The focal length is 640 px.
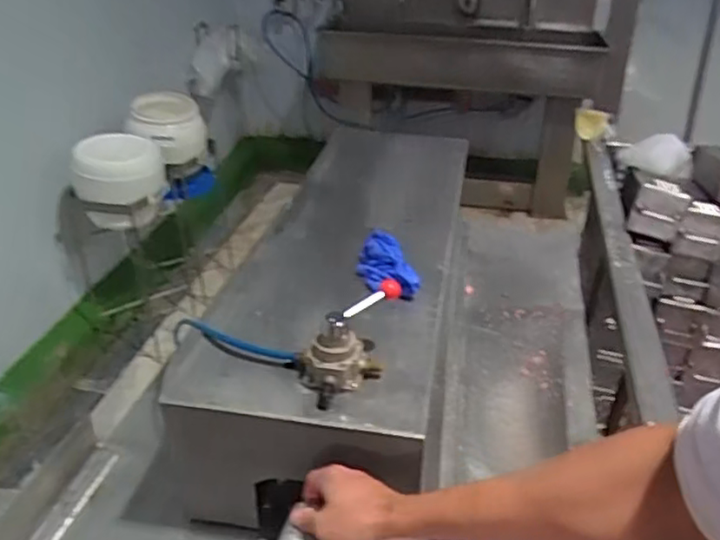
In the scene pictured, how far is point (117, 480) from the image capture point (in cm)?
90.7

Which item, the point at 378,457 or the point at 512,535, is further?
the point at 378,457

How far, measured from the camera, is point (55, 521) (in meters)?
0.84

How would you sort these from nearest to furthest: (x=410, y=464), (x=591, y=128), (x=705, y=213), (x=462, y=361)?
(x=410, y=464)
(x=462, y=361)
(x=705, y=213)
(x=591, y=128)

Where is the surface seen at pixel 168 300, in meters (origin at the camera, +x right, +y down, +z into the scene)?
(-0.762, 0.123, 2.596)

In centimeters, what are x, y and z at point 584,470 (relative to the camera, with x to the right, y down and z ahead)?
(17.0, 15.3, 48.0)

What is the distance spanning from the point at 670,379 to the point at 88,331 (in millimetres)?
1975

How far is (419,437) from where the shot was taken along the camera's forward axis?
2.258 ft

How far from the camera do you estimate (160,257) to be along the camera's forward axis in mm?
2686

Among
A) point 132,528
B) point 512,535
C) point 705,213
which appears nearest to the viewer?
point 512,535

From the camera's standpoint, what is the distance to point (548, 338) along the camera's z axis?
3.874 ft

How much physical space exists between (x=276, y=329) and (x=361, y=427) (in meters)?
0.18

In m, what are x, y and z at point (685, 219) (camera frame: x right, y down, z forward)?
(0.744, -0.116, 1.430)

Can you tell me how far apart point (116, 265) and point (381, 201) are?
5.568 ft

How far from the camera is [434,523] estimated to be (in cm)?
54.2

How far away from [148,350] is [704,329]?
1811 mm

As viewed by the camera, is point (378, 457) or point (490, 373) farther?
point (490, 373)

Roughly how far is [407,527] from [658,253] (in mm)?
1204

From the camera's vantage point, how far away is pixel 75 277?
238.8 centimetres

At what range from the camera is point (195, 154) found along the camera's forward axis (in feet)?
8.62

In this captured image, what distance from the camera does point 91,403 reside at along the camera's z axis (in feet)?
7.19

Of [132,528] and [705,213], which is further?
[705,213]

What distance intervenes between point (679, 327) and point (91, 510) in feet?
4.34
